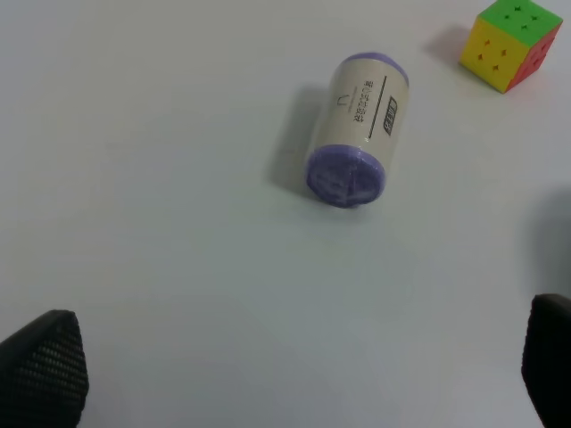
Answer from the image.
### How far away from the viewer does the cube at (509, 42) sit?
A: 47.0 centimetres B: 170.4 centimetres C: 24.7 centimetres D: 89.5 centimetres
A: 47.0 centimetres

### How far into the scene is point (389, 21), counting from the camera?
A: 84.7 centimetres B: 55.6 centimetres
B: 55.6 centimetres

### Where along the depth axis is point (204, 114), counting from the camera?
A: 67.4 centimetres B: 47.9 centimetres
B: 47.9 centimetres

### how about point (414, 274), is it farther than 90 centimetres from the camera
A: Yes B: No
B: No

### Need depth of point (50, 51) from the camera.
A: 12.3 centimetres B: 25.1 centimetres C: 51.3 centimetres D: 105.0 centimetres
C: 51.3 centimetres

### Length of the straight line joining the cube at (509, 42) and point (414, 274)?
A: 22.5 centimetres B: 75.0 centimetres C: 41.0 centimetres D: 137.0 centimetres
A: 22.5 centimetres

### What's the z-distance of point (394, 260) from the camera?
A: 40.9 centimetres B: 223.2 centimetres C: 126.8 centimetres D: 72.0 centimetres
A: 40.9 centimetres

